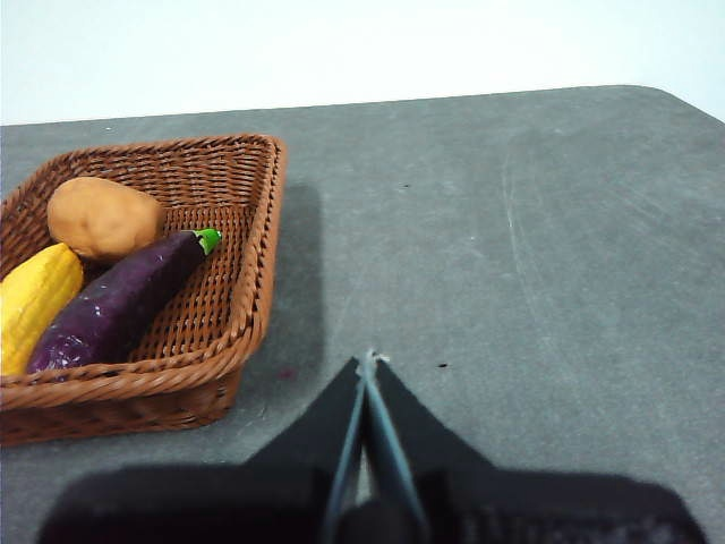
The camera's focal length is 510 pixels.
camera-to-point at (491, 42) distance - 68.4 cm
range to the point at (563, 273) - 36.4 cm
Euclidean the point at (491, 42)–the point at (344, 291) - 48.9 cm
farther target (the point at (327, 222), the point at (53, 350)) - the point at (327, 222)
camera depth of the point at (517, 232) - 41.4 cm
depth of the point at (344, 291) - 35.8 cm
